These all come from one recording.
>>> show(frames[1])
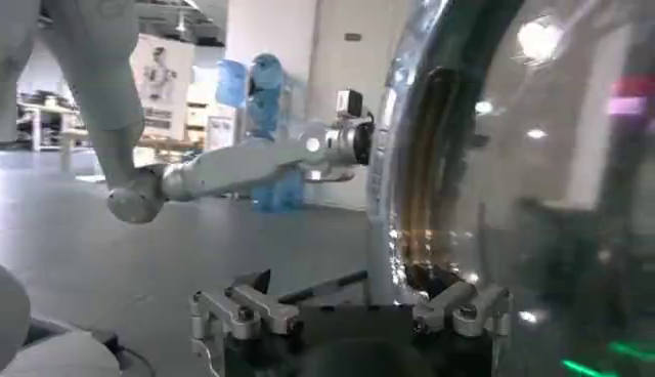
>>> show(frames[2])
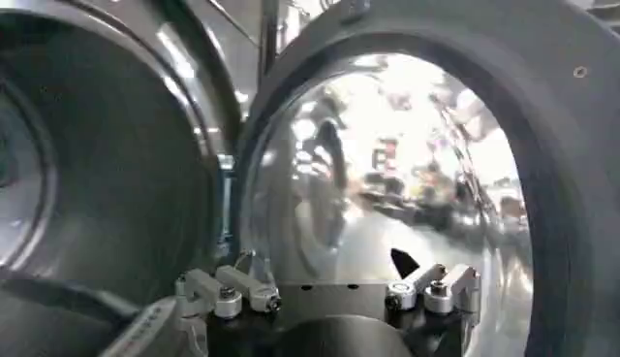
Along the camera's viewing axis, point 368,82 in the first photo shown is 10 feet out.
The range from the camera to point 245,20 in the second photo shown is 2 feet.
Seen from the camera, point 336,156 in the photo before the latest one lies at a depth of 2 feet.
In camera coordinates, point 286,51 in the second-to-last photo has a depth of 11 feet.
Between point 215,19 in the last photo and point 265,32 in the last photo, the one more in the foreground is point 215,19 in the last photo.
